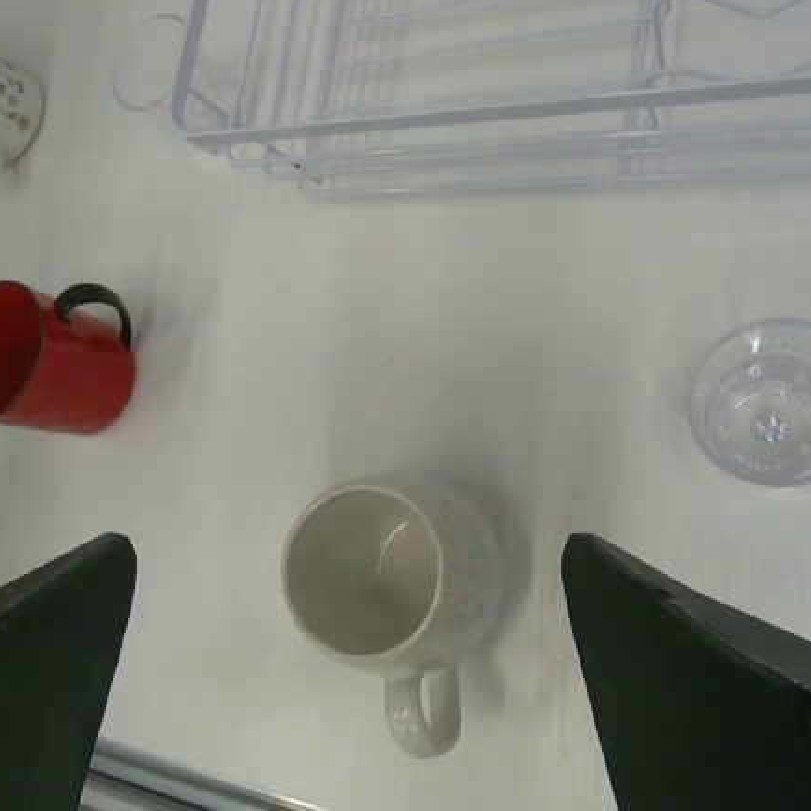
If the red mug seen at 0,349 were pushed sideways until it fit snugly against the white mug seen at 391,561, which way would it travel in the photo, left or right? right
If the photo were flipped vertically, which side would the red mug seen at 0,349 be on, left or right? left
